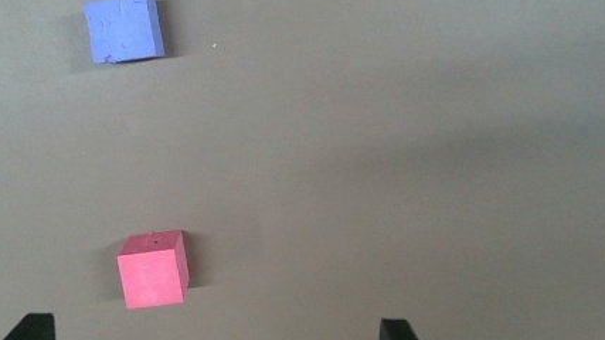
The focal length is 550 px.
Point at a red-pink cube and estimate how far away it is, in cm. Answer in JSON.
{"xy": [152, 259], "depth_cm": 56.1}
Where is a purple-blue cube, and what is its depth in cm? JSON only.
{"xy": [123, 23], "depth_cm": 52.4}
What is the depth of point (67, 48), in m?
0.584
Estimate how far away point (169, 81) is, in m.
0.591
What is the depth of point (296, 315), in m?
0.634
